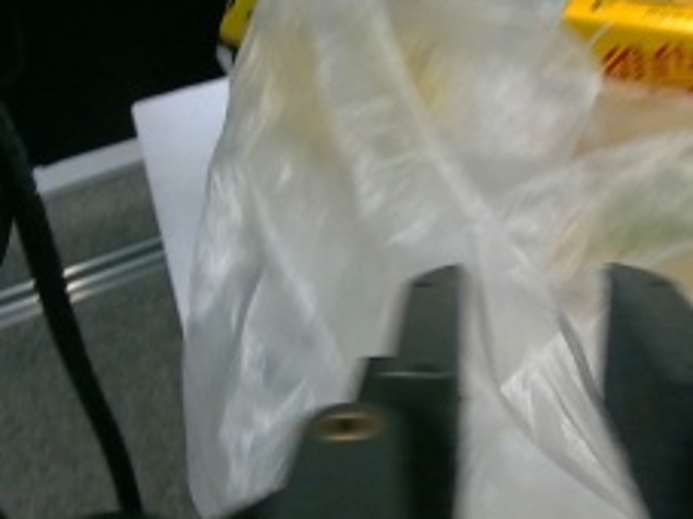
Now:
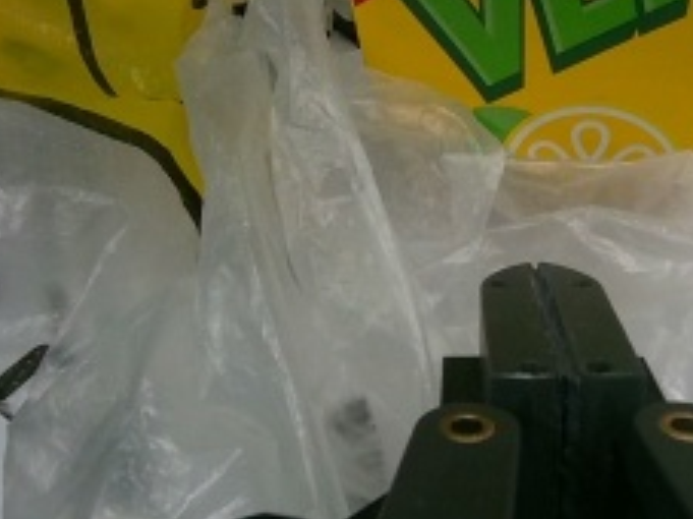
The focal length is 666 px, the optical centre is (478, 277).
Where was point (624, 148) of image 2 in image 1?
moved
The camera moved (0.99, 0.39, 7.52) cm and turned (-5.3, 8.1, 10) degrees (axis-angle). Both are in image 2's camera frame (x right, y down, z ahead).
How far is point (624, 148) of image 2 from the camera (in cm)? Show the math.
Same point in image 1: it moved, so can't triangulate
Estimated depth ≈ 12.0 cm
